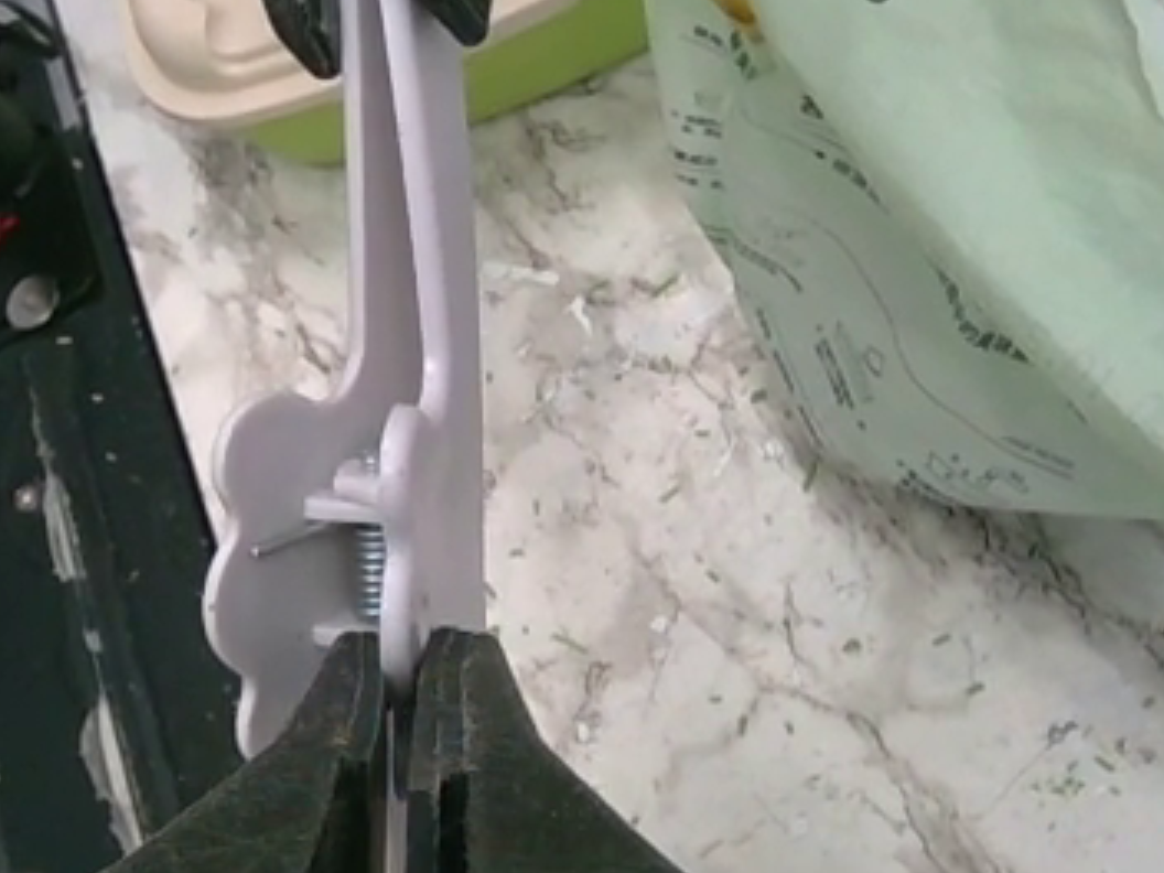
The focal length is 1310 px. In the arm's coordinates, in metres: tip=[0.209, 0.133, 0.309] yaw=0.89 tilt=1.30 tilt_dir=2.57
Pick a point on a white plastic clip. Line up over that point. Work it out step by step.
White plastic clip: pixel (385, 454)
Spot straight below the gripper: (416, 655)
Error right in the image ≈ 0.005 m, ignoring height (the point only appears left of the landing spot because of the viewpoint)
Error up in the image ≈ 0.017 m
Image right, in the arm's axes = (cos(yaw), sin(yaw)) = (cos(0.89), sin(0.89)) = (0.629, 0.777)
Image up, in the arm's axes = (-sin(yaw), cos(yaw)) = (-0.777, 0.629)
Move = error right * image right + error up * image up = 0.005 * (0.629, 0.777) + 0.017 * (-0.777, 0.629) = (-0.010, 0.015) m
Target = tip + move = (0.209, 0.133) + (-0.010, 0.015) = (0.199, 0.148) m
Distance to move = sqrt((-0.010)^2 + 0.015^2) = 0.018 m
Lined up before the move (within 0.02 m)? 0.018 < 0.02, so yes
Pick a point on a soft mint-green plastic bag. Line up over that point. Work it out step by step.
Soft mint-green plastic bag: pixel (993, 176)
Spot straight below the gripper: (416, 655)
Error right in the image ≈ 0.079 m
Error up in the image ≈ 0.123 m
Image right, in the arm's axes = (cos(yaw), sin(yaw)) = (cos(0.89), sin(0.89)) = (0.629, 0.777)
Image up, in the arm's axes = (-sin(yaw), cos(yaw)) = (-0.777, 0.629)
Move = error right * image right + error up * image up = 0.079 * (0.629, 0.777) + 0.123 * (-0.777, 0.629) = (-0.046, 0.139) m
Target = tip + move = (0.209, 0.133) + (-0.046, 0.139) = (0.163, 0.272) m
Distance to move = sqrt((-0.046)^2 + 0.139^2) = 0.146 m
Lined up before the move (within 0.02 m)? 0.146 >= 0.02, so no
